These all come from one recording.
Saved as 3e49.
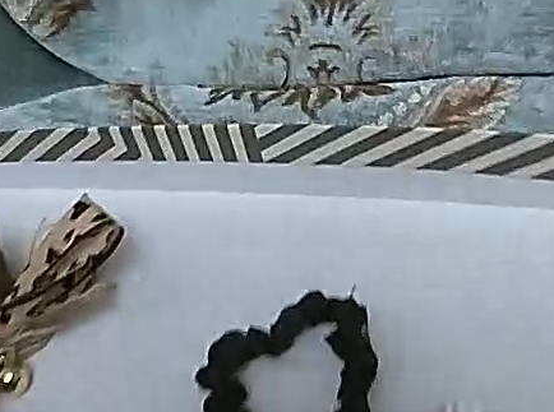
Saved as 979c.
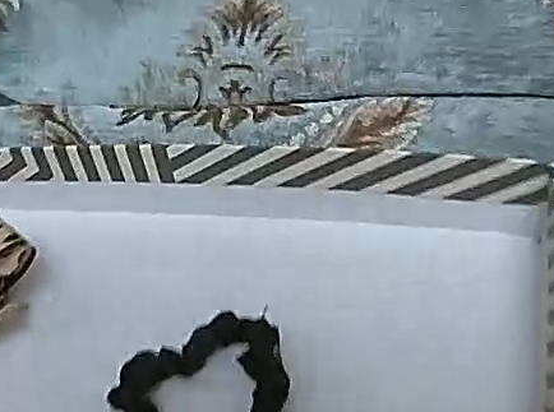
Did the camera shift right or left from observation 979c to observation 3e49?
Left.
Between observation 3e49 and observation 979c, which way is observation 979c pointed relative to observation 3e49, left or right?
Right.
